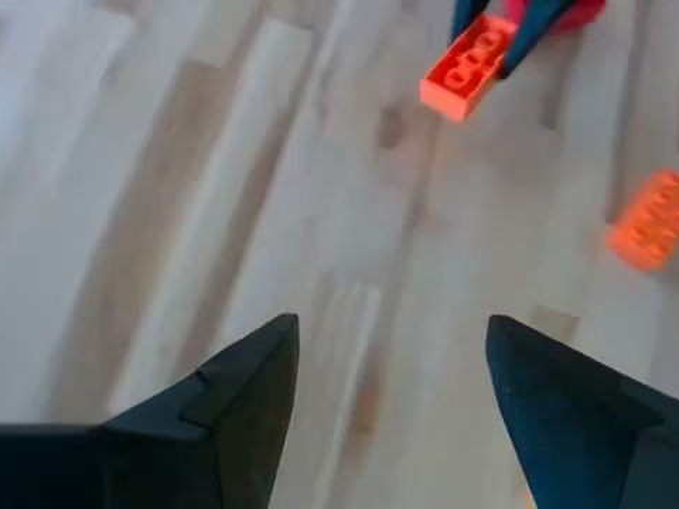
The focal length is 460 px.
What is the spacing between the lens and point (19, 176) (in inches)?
11.52

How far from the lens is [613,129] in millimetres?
322

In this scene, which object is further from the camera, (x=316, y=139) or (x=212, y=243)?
(x=316, y=139)

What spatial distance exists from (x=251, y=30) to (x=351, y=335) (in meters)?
0.225

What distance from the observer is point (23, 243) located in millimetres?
282

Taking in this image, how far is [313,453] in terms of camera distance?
0.261m

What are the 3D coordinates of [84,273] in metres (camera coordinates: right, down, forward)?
(-0.153, 0.012, 0.280)

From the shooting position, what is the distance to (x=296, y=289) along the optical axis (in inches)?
11.17

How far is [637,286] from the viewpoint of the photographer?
0.962 feet

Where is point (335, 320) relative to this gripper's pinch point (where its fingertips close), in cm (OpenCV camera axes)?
(-1.7, 2.0, 17.1)

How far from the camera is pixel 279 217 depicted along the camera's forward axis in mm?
295

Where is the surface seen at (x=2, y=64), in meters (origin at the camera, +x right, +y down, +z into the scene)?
(-0.223, -0.126, 0.311)

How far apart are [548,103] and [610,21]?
3.78 inches

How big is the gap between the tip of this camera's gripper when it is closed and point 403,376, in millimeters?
175

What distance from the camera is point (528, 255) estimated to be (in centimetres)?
29.6

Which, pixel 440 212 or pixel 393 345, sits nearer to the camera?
pixel 393 345

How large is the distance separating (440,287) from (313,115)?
5.67 inches

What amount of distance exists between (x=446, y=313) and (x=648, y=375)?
13.5cm

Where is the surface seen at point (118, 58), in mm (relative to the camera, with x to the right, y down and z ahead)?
(-150, -133, 317)

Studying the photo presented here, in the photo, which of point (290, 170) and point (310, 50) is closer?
point (290, 170)

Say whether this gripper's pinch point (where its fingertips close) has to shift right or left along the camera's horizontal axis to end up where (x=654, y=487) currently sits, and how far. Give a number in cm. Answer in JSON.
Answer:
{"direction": "right", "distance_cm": 2.5}

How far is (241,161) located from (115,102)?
9.3 cm

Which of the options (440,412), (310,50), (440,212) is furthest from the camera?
(310,50)

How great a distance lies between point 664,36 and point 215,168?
0.355 metres

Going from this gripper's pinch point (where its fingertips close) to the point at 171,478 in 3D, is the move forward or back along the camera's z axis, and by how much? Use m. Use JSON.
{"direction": "back", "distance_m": 0.065}

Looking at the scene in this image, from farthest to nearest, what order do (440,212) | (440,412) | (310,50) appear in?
(310,50), (440,212), (440,412)

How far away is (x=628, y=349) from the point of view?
28.3 cm
